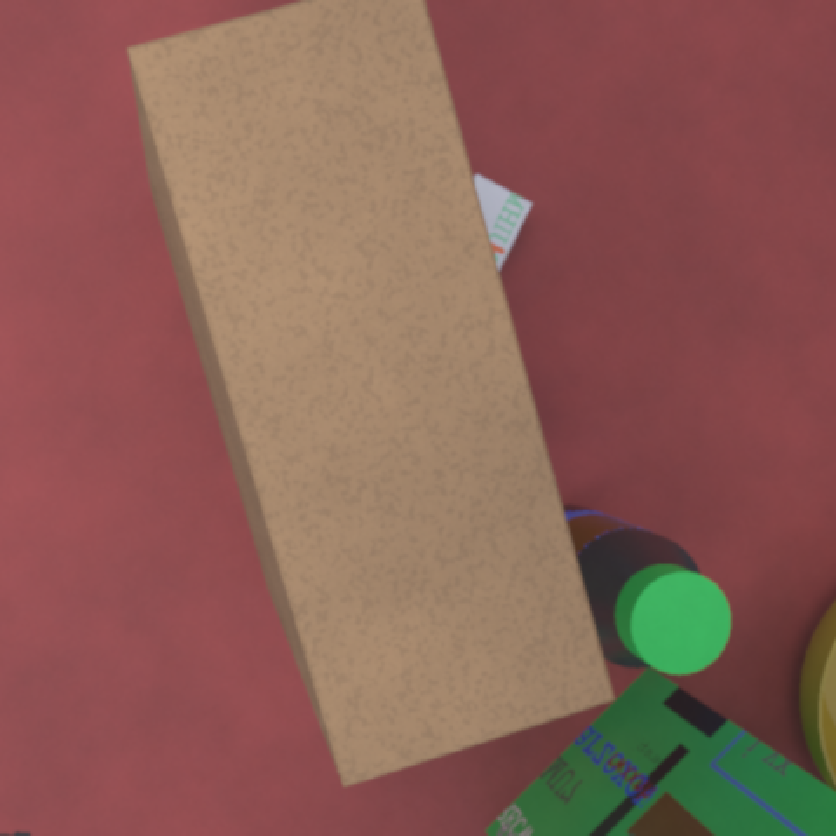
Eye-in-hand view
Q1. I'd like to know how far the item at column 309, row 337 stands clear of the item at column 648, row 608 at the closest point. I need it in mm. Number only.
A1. 36

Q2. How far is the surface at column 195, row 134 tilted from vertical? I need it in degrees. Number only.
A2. 90

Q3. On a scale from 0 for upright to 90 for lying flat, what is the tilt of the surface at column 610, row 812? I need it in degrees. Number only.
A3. 0

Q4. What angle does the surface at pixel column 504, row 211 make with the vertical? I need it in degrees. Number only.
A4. 90

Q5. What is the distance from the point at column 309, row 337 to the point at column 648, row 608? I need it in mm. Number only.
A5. 168

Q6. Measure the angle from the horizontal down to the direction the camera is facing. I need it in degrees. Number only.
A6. 78

